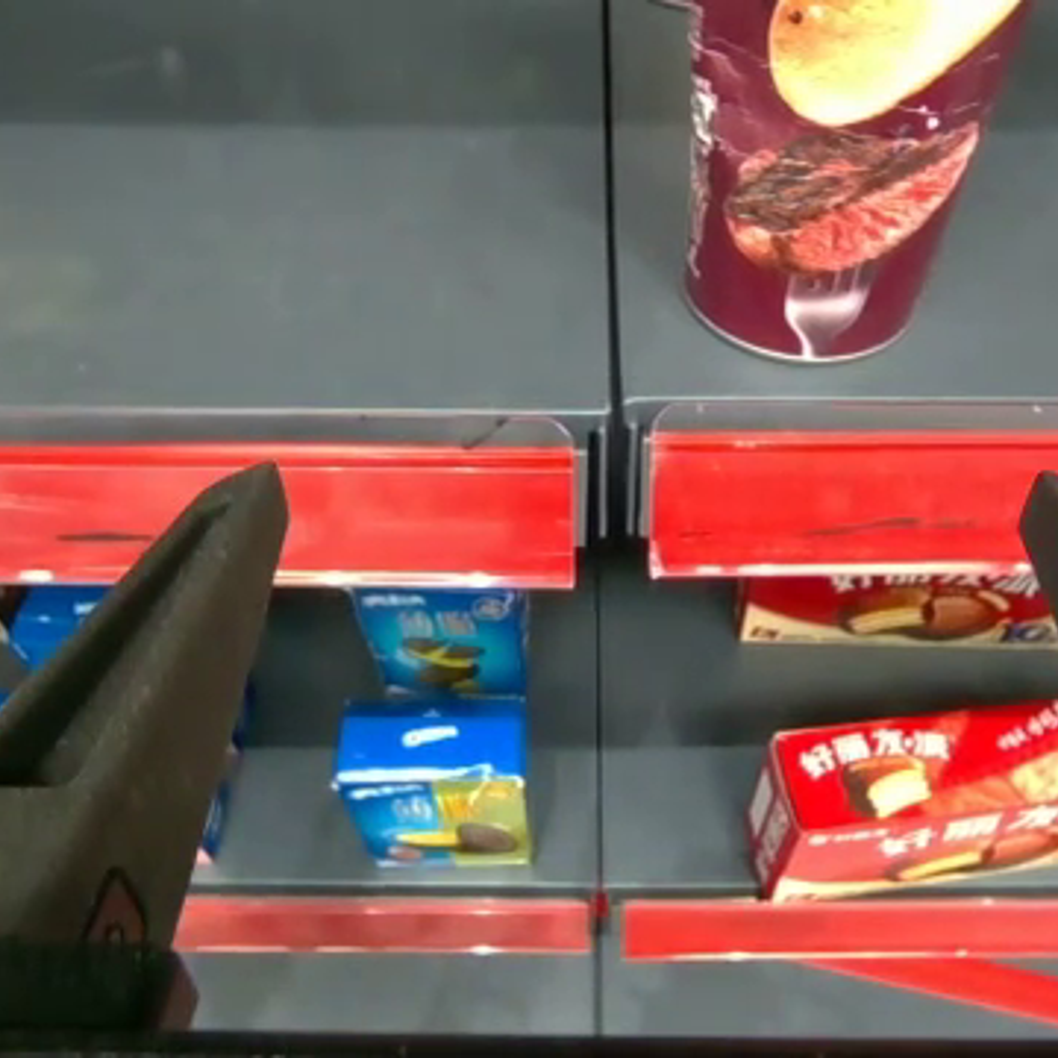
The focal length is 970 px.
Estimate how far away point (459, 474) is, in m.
0.242
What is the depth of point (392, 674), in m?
0.596
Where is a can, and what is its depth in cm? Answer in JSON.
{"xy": [847, 86], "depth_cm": 19.4}
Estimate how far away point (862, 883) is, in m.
0.529
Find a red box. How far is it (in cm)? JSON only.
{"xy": [971, 792], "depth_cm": 47.7}
